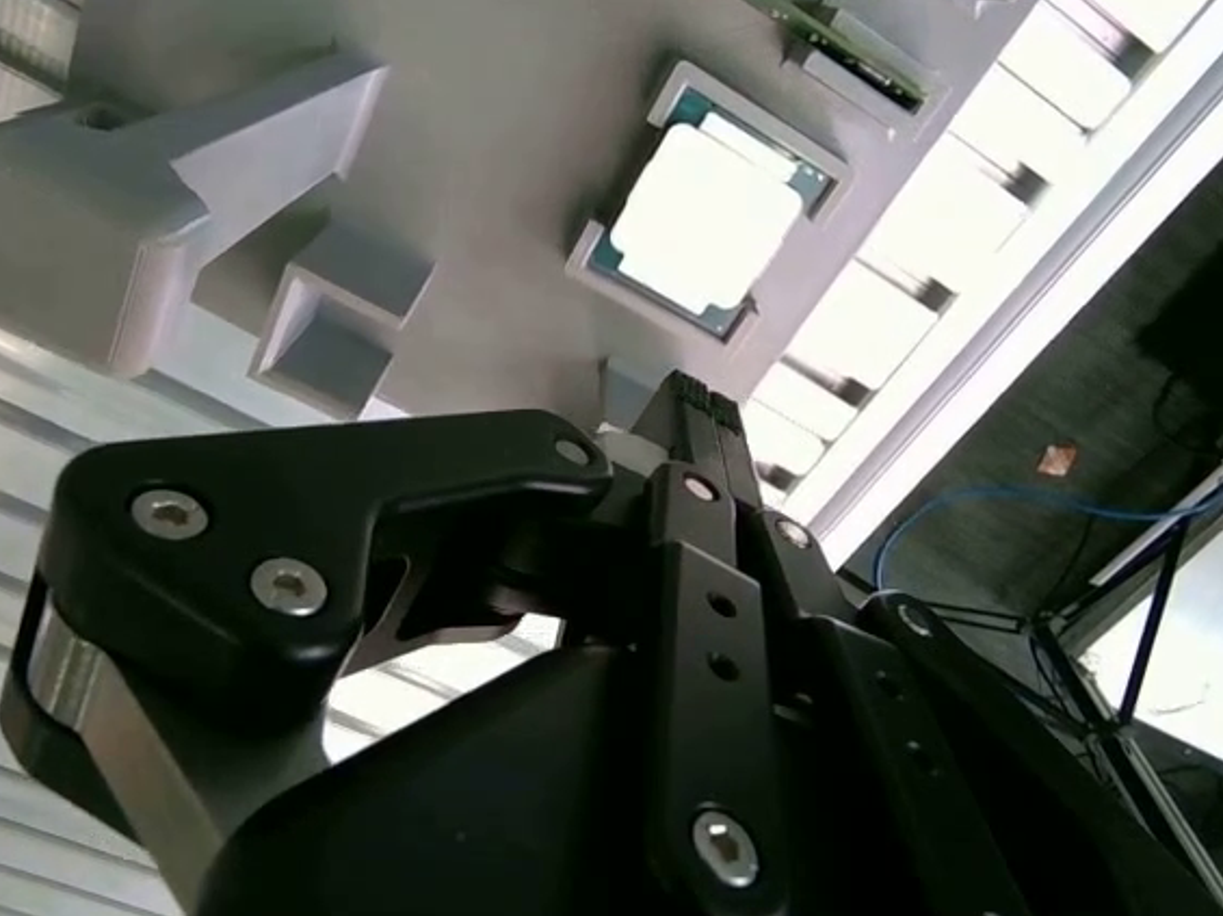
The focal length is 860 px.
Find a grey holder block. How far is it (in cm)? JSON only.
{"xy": [351, 289], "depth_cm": 22.7}
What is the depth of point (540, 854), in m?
0.066
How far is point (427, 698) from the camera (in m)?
0.367
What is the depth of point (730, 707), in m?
0.081
